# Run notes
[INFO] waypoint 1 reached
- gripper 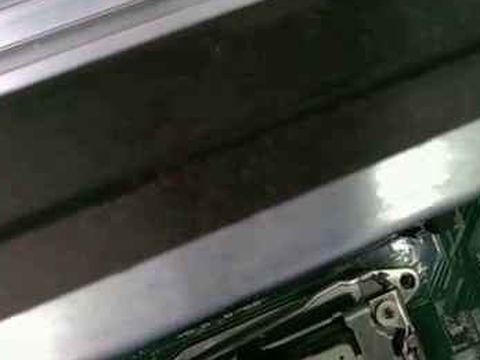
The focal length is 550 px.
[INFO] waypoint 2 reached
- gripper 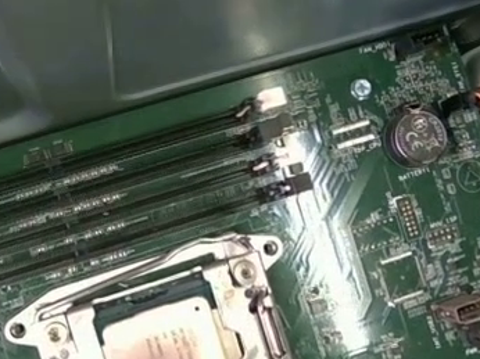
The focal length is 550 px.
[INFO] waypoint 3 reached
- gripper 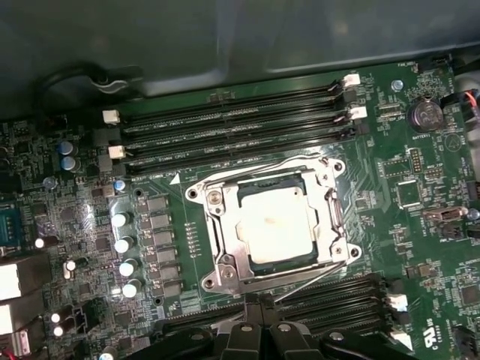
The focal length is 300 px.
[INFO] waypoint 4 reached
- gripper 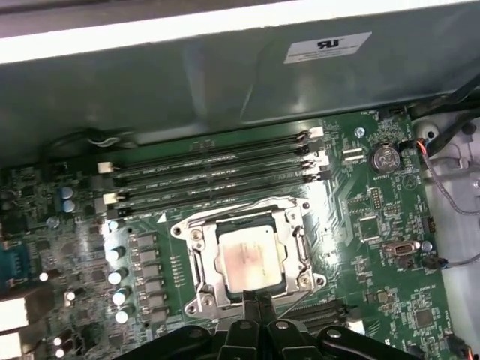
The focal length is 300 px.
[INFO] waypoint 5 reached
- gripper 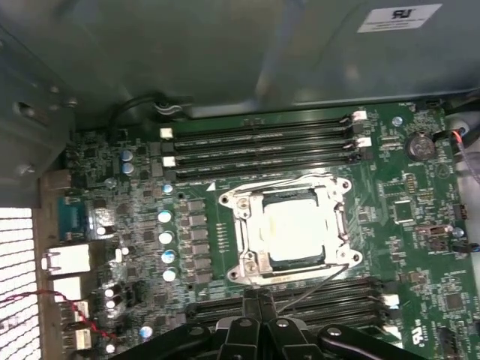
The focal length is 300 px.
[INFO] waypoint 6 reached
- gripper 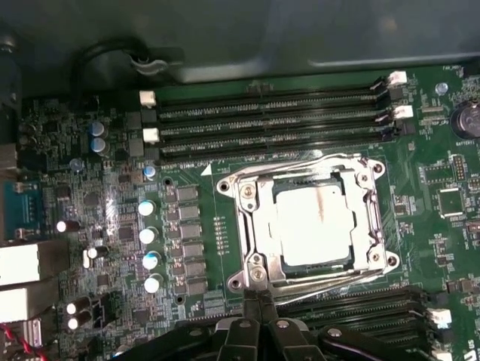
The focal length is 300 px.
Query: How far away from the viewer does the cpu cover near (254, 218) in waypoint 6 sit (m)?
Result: 0.168
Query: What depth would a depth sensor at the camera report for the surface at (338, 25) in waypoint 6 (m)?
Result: 0.143
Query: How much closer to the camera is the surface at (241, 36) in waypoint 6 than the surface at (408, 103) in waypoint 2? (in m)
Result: 0.068
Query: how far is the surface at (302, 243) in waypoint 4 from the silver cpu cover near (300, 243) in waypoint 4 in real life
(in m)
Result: 0.002
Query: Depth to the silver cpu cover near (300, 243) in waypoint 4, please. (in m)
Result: 0.210
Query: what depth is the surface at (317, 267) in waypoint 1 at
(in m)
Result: 0.039
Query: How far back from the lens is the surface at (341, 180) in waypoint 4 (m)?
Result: 0.222
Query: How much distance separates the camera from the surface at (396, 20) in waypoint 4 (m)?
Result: 0.099
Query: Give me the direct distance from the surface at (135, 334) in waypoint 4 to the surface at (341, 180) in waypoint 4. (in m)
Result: 0.184
